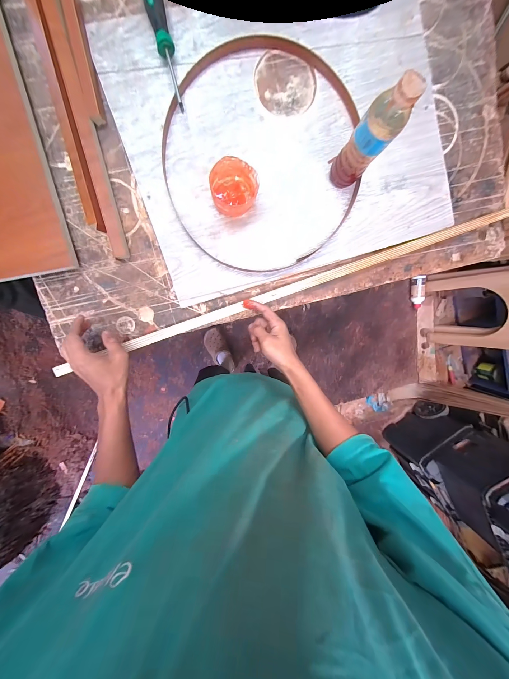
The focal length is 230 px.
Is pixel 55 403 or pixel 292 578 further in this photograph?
pixel 55 403

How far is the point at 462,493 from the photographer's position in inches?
42.88

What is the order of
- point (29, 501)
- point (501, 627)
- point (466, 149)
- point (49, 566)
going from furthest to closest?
point (29, 501) > point (466, 149) > point (49, 566) > point (501, 627)

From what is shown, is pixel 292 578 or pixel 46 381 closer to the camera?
pixel 292 578

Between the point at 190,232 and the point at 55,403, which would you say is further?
the point at 55,403

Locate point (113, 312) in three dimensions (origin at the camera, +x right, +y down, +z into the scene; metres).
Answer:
(-0.273, -0.053, 0.455)

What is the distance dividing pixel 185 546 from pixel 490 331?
159.2cm

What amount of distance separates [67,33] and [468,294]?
1.839m

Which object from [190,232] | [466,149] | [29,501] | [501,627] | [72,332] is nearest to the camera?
[501,627]

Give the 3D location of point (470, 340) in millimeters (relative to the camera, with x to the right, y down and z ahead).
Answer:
(1161, 7, 1264)

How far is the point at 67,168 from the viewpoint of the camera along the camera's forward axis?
413 mm

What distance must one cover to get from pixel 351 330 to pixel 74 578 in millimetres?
1426

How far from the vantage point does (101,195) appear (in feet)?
1.313

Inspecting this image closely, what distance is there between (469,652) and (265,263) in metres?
0.496

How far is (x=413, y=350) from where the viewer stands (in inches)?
57.88

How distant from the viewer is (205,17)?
39.8 centimetres

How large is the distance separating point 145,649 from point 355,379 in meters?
1.481

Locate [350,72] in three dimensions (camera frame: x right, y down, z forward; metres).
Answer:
(0.183, -0.507, 0.446)

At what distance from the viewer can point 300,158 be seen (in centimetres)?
45.1

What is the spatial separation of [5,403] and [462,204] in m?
1.944

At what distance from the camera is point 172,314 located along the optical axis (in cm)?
46.6

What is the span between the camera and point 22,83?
38.0 cm

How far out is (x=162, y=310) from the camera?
0.464 meters
